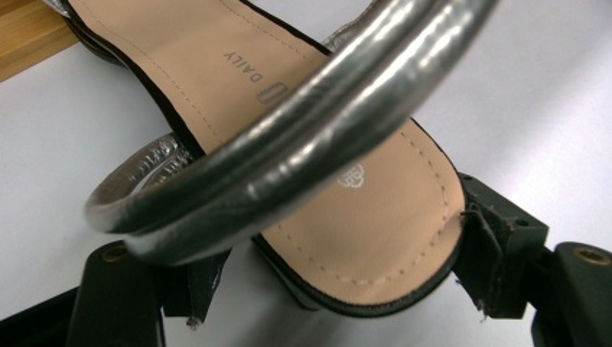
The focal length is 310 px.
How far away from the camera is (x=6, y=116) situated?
0.433 feet

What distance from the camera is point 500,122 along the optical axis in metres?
0.154

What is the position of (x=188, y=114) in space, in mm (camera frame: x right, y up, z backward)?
(-32, 16, -86)

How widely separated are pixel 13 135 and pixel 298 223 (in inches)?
5.31

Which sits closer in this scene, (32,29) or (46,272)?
(46,272)

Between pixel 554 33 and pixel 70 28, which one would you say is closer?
pixel 70 28

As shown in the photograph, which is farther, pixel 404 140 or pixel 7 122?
pixel 7 122

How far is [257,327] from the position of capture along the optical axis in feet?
0.373

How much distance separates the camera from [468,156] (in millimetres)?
146

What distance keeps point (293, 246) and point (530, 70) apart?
0.172 m

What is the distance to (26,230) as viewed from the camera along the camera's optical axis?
117mm

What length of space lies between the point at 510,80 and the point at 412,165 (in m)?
0.125

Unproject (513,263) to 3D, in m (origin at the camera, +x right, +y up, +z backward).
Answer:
(0.046, -0.020, -0.069)

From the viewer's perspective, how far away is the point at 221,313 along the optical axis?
11.4cm

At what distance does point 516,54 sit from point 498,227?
0.145m

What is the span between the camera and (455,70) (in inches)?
6.41

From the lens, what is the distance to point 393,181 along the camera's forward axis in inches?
3.10
